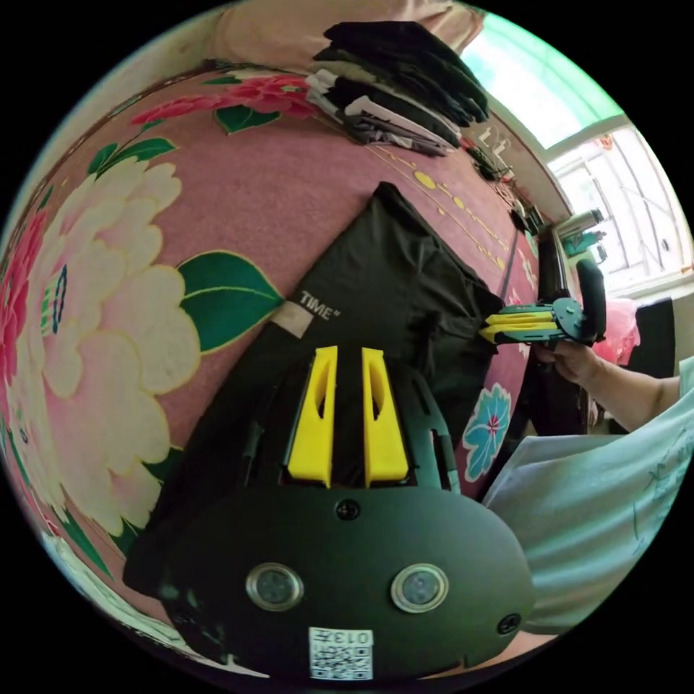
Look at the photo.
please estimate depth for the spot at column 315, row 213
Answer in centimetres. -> Seen from the camera, the spot at column 315, row 213 lies at a depth of 24.7 centimetres.
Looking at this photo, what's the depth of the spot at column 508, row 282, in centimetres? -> From where the picture was taken, the spot at column 508, row 282 is about 42.2 centimetres away.
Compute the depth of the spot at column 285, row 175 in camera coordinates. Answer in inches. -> Along the camera's viewing axis, the spot at column 285, row 175 is 9.5 inches out.
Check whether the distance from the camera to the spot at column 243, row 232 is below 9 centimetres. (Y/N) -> N.
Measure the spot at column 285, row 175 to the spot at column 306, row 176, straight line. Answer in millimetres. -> Going straight from the spot at column 285, row 175 to the spot at column 306, row 176 covers 34 millimetres.
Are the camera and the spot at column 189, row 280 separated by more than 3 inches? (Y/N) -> Y.
